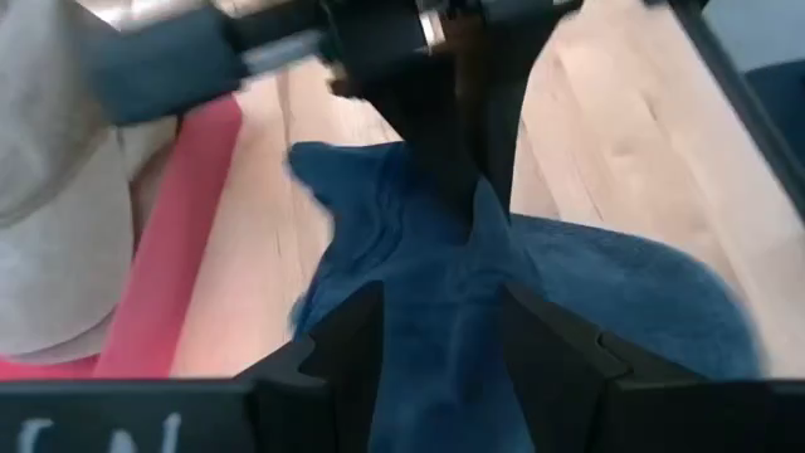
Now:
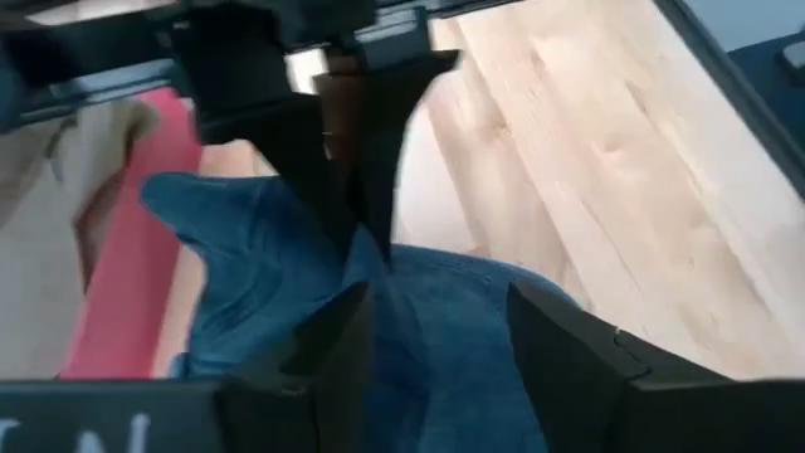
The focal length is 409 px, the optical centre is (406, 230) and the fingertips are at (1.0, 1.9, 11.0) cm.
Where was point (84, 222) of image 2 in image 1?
[138, 186]
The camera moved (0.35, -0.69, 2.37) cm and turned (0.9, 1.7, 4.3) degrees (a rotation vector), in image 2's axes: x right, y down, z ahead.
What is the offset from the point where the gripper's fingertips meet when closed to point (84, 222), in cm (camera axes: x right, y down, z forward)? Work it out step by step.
Same point in image 1: (138, 186)
Lens distortion: small
Corrected for the turn = (138, 186) rotated by (-0.9, -1.7, -4.3) degrees = (118, 213)
Disparity in x = 118 - 84 = 34 px
Pixels from centre = 118 - 406 = -288 px
Depth = (focal length · move right - pixels from centre · move ahead) / disparity = (409 · 0.35 - (-288) · 2.37) / 34 = (143.15 - (-682.56)) / 34 = 825.71 / 34 = 24.3 cm
Right of the camera ≈ -19.4 cm
Down from the camera ≈ -0.5 cm
Offset = (right, down, depth) - fingertips = (-19.4, -0.5, 24.3) - (1.0, 1.9, 11.0) = (-20.4, -2.4, 13.3) cm
Is that point where the fingertips would close? no
